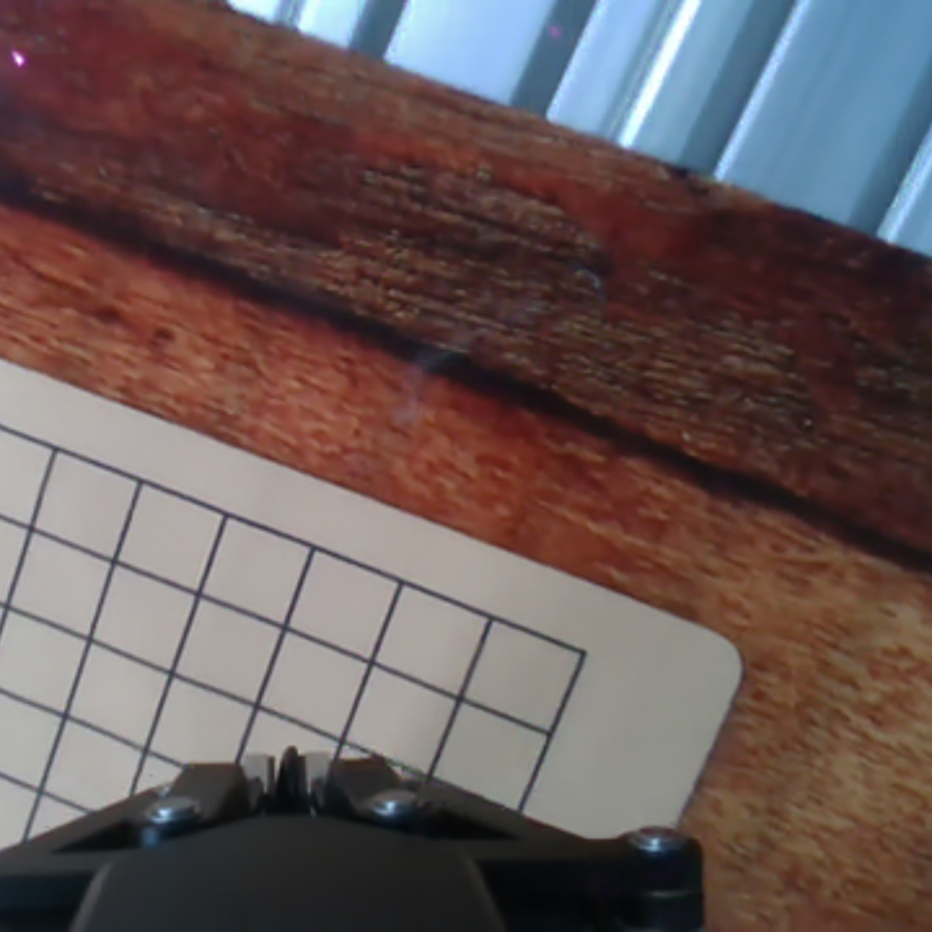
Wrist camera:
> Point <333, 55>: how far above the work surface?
~0.0 cm
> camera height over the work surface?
~28.3 cm
